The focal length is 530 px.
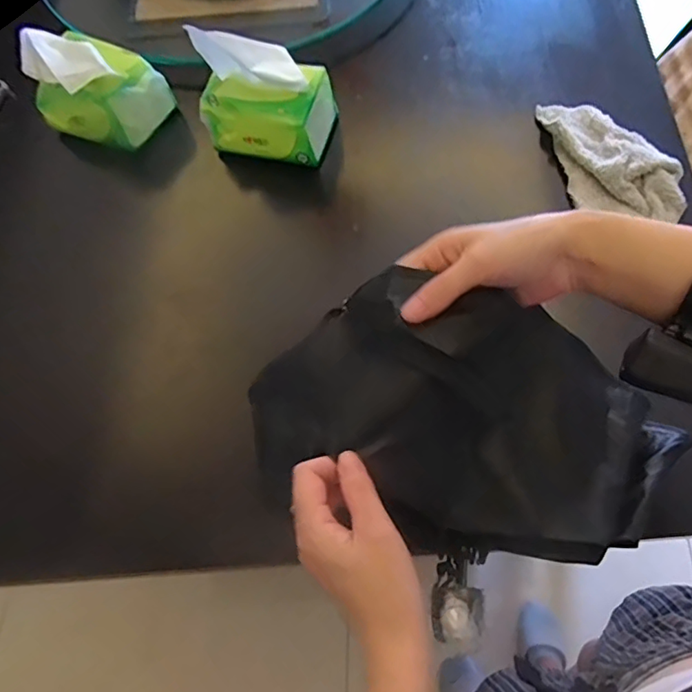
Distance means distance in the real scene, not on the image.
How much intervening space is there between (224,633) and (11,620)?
1.816ft

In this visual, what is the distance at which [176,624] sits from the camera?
1.66 metres

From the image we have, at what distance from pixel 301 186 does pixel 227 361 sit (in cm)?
45.0

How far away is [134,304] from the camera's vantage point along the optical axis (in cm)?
105.9

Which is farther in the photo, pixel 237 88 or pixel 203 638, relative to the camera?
pixel 203 638

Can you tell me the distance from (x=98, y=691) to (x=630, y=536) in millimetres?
1613

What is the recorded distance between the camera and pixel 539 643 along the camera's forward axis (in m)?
1.04

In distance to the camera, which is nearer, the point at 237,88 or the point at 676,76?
the point at 237,88

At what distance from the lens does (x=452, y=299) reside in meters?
0.32

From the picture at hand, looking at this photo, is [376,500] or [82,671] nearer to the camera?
[376,500]

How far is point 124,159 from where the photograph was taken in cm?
82.0

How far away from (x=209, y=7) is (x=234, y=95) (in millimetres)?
310

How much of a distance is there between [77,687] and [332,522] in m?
1.59

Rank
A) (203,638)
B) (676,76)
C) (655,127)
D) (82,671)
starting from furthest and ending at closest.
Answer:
(203,638), (82,671), (676,76), (655,127)

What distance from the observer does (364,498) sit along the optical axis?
298mm

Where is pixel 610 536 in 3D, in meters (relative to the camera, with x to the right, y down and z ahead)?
(0.204, 0.147, 0.369)

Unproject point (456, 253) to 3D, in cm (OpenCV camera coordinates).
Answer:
(7.2, -5.7, 33.6)

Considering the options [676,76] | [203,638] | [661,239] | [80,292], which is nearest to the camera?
[661,239]

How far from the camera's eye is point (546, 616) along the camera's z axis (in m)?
1.08

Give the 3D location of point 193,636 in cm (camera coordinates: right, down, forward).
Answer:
(-46.0, 90.7, 166.1)

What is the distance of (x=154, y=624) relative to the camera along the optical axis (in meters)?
1.65

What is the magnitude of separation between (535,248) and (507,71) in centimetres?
55.1

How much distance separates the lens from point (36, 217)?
38.44 inches
